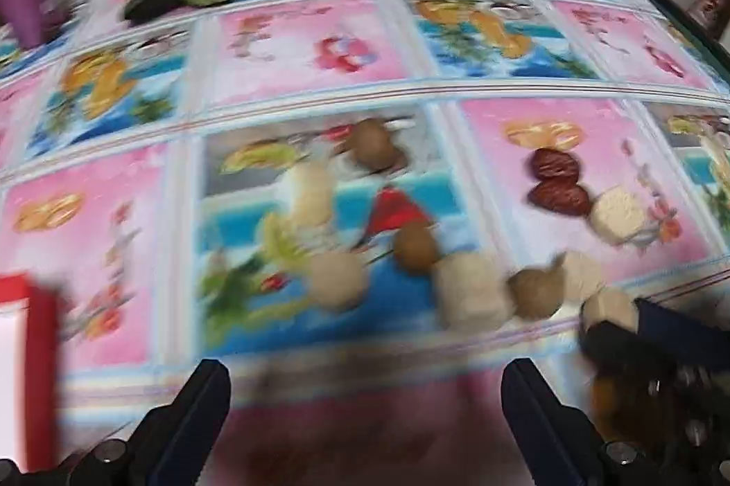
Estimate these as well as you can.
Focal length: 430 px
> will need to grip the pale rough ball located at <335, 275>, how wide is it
2.3 centimeters
